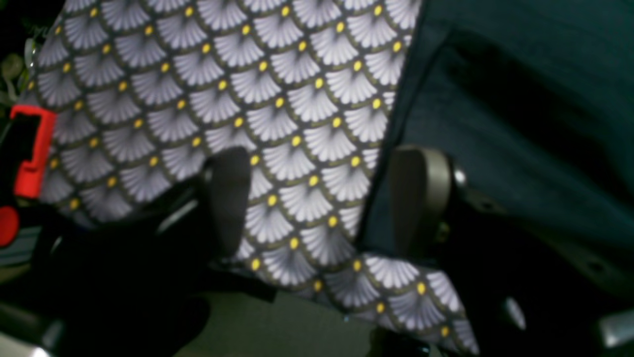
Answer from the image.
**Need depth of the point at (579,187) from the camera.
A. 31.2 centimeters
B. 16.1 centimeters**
B

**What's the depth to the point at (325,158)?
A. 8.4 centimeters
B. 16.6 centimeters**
B

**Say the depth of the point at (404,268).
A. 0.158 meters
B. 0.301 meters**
A

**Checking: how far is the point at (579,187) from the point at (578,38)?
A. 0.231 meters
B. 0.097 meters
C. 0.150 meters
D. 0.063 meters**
B

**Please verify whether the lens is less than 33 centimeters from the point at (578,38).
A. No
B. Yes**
B

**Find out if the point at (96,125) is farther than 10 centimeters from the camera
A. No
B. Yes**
B

